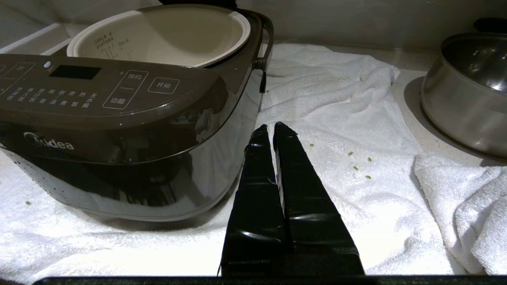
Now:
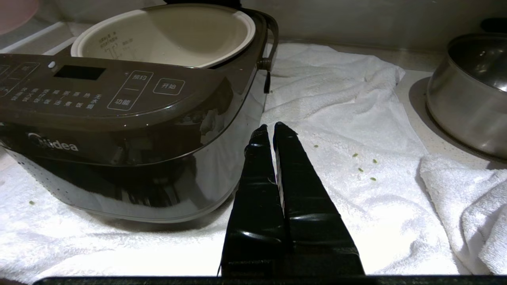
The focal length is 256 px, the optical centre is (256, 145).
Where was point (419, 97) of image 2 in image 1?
[414, 96]
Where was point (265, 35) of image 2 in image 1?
[260, 35]
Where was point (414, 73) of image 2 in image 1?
[409, 72]
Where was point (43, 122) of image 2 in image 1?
[39, 121]
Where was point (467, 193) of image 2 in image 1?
[460, 190]
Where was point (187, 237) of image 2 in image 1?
[184, 235]
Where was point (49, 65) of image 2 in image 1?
[44, 65]
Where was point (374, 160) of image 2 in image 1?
[369, 159]
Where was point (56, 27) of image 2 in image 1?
[52, 28]
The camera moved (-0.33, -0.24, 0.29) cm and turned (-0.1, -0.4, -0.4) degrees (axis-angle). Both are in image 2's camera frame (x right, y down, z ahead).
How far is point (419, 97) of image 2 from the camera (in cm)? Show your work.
Same point in image 1: (414, 96)
Lens distortion: small
Without the rotation = (414, 96) rotated by (0.1, 0.4, 0.4) degrees = (417, 96)
Parallax in x = 417 − 419 = -2 px, too small to triangulate
Depth ≈ 54.9 cm
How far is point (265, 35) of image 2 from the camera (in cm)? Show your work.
Same point in image 1: (260, 35)
Lens distortion: small
Without the rotation = (260, 35) rotated by (0.1, 0.4, 0.4) degrees = (263, 34)
Parallax in x = 263 − 265 = -2 px, too small to triangulate
Depth ≈ 33.2 cm
